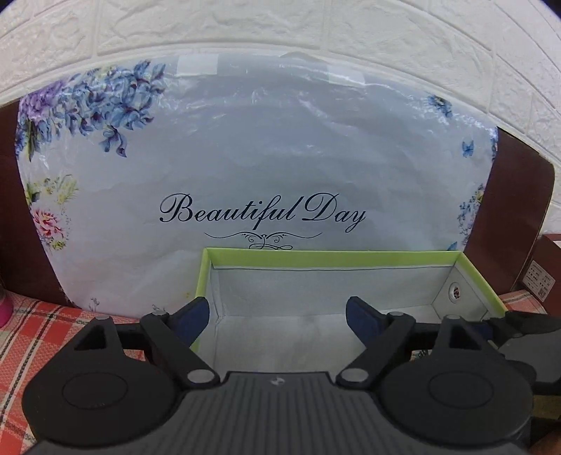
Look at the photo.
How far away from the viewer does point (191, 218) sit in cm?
20.4 centimeters
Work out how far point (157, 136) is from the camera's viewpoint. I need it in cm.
16.6 centimeters
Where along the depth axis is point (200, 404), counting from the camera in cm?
4.9 centimeters
